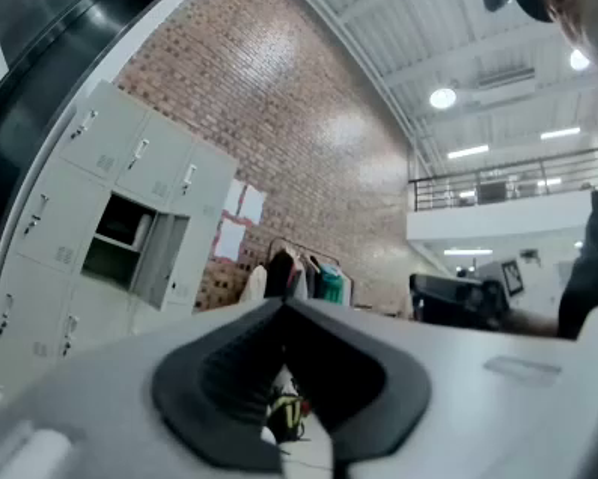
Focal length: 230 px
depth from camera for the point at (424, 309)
Roughly 0.32 m.

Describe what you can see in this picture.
A black gripper is over a pale surface in a high-ceilinged room, with light grey lockers on the left, a brick wall and a rack of clothes behind, and a railed upper level on the right.

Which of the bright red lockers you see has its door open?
The lockers are light grey, not red, and the open one is in the middle of the visible group.

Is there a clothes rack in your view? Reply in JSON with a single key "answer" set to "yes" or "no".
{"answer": "yes"}

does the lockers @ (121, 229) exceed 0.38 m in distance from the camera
Yes.

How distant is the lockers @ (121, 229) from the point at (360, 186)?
The distance is about 3.08 m.

